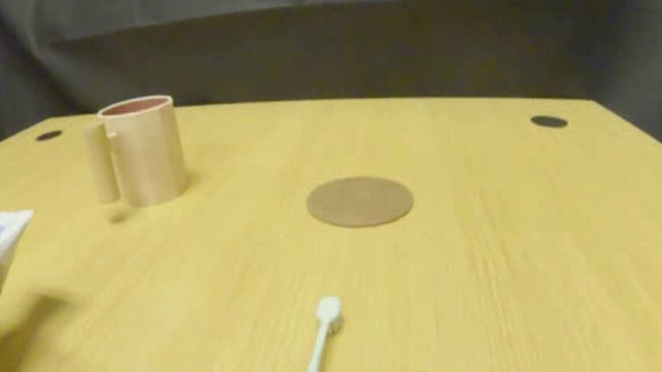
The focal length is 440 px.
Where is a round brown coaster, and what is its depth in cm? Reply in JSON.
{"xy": [359, 201], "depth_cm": 40.0}
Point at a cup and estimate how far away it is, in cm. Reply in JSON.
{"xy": [133, 140], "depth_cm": 38.9}
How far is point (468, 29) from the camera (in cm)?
65.1
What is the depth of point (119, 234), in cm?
37.7
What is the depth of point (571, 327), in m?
0.221
